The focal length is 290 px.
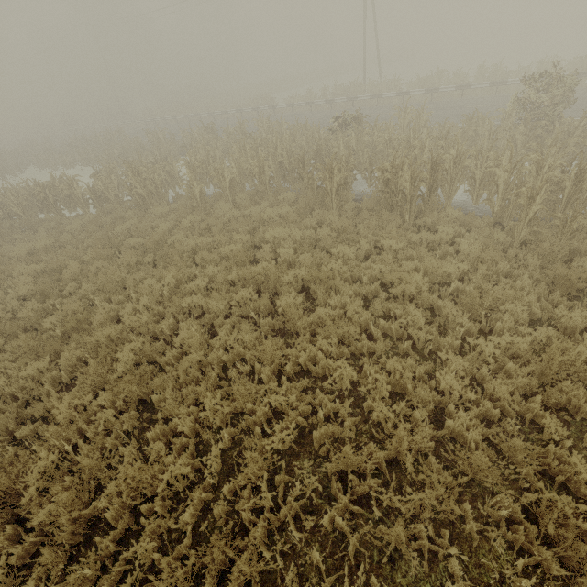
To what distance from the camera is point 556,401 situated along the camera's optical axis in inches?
166

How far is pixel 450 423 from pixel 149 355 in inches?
222

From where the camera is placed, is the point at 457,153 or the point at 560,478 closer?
the point at 560,478

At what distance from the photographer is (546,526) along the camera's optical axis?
3.27 metres

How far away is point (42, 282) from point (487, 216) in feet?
44.2

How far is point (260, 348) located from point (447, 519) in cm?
370

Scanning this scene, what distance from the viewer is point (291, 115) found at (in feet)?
85.5

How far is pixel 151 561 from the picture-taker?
3.68 meters

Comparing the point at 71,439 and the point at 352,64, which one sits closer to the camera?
the point at 71,439

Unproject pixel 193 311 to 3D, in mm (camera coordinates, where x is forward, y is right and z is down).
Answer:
(7191, -2461, 438)

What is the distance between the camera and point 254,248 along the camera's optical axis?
9.45 meters

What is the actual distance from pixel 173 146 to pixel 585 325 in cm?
2299

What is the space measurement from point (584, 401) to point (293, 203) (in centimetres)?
926

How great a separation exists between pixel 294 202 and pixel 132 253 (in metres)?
6.04

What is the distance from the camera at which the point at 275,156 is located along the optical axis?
516 inches

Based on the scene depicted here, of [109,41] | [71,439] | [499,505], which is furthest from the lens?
[109,41]

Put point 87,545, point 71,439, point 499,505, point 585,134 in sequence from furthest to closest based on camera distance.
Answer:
point 585,134 > point 71,439 > point 87,545 > point 499,505

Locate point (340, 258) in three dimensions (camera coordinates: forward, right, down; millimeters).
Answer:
(7477, 1203, -900)

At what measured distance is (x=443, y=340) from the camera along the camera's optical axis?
5.15 meters

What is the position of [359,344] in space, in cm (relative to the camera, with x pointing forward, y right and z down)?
(547, 122, 95)

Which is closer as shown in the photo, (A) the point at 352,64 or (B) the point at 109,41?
(B) the point at 109,41

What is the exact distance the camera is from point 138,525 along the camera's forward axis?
401 cm
